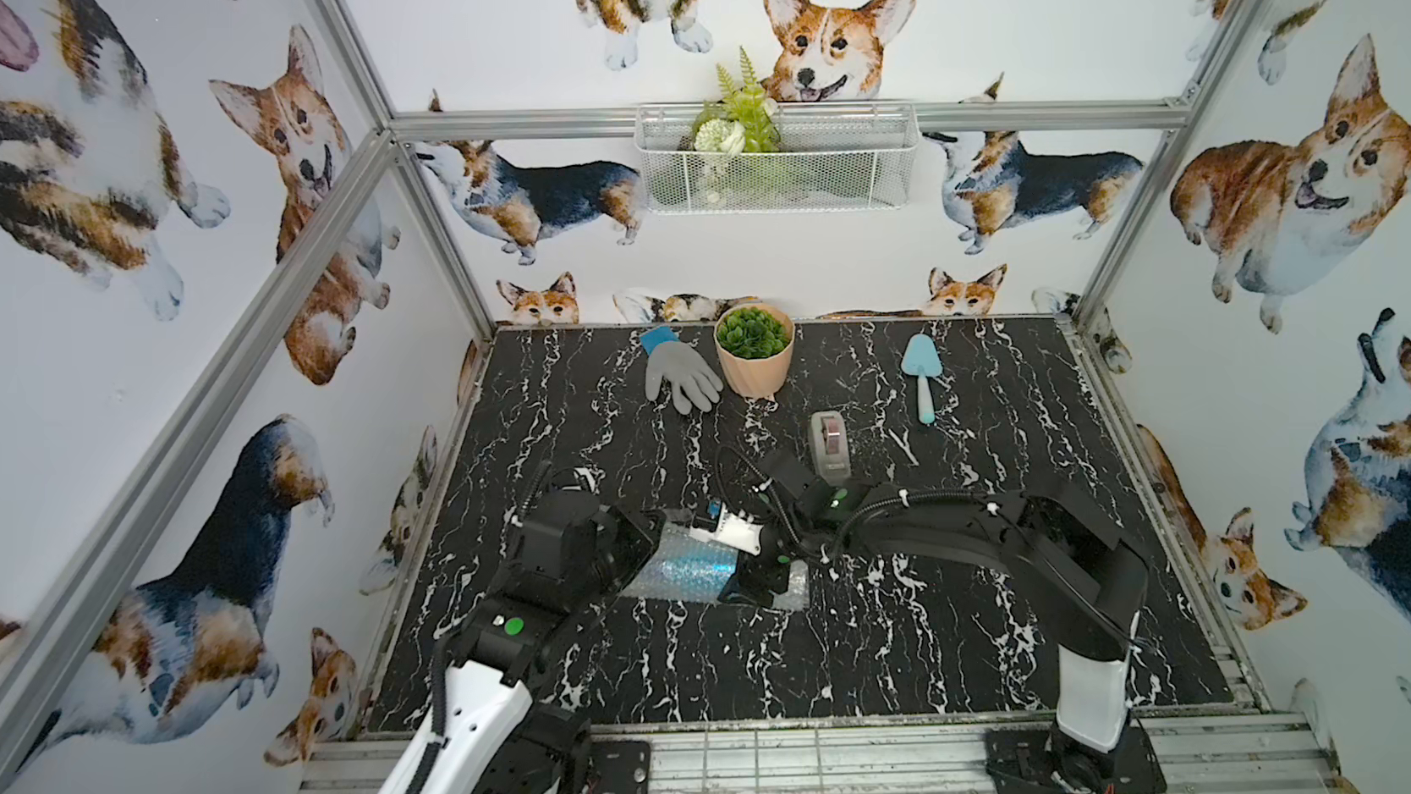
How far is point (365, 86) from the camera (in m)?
0.876
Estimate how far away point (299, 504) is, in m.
0.748
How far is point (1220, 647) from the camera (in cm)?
87.0
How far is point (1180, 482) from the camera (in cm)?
102.6
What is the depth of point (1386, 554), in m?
0.707
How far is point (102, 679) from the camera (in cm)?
53.5
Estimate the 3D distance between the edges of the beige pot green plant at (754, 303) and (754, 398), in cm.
16.5
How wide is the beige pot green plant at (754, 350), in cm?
12.4
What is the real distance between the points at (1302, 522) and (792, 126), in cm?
85.4
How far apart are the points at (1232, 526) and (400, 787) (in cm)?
105.1
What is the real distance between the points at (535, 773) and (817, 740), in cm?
34.3
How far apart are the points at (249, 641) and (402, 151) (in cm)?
68.1
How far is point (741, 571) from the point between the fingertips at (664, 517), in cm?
11.6
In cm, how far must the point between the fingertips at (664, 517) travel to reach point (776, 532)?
14.1
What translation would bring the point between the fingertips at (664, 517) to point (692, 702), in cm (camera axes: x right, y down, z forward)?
3.2, 24.2, 2.5
